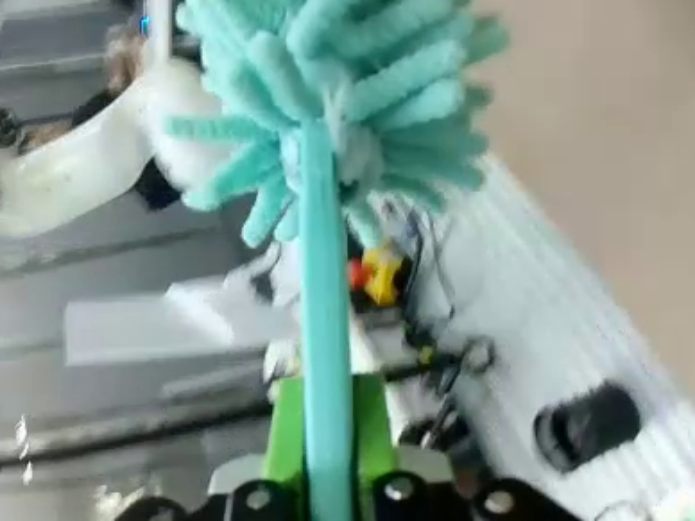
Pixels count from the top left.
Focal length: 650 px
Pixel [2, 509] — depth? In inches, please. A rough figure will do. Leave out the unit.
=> 104
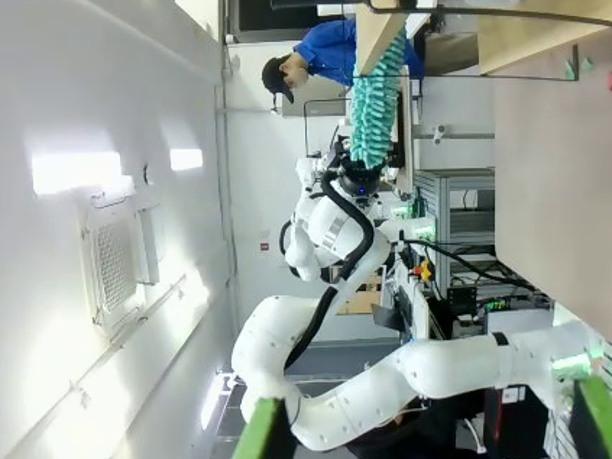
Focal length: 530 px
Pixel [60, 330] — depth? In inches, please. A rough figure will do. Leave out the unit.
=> 94
